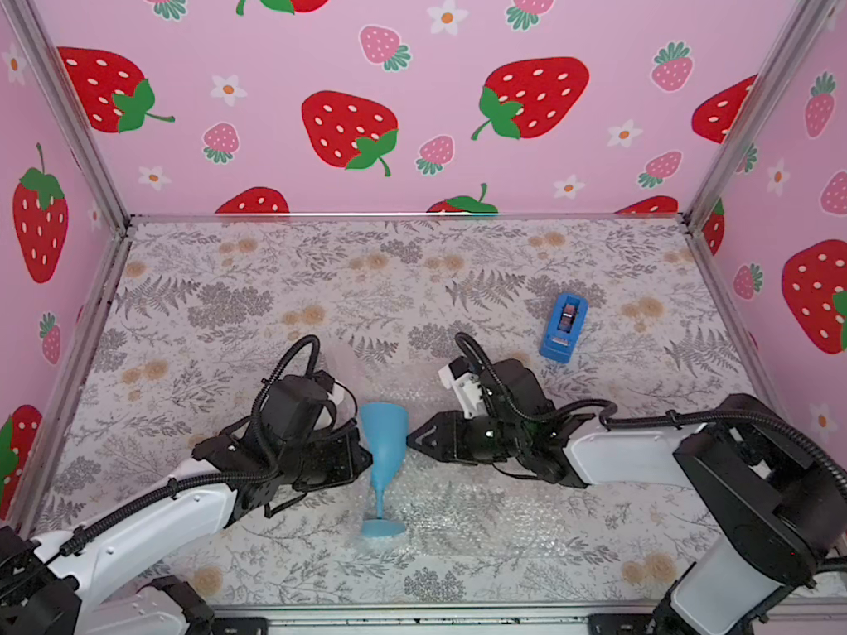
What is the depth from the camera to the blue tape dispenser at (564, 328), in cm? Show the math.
Physical span ~ 12.0 cm
Edge pixels: (556, 361), (572, 295)
Span in the image = sqrt((572 - 556)**2 + (361 - 295)**2) = 68 px
Focal length ~ 600 px
Depth = focal length * physical span / span in the image = 600 * 12.0 / 68 = 105.9 cm
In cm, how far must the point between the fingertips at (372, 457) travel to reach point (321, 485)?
10.0
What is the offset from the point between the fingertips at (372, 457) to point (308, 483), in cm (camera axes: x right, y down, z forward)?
-7.6, -0.1, -10.8
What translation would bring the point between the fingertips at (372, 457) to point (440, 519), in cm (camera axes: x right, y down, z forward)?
9.6, 9.3, 1.8
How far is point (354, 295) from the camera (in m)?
1.115
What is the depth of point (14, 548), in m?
0.445
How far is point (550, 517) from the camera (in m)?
0.858
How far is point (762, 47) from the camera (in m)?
1.001
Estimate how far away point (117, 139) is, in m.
1.116
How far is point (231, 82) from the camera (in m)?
1.046
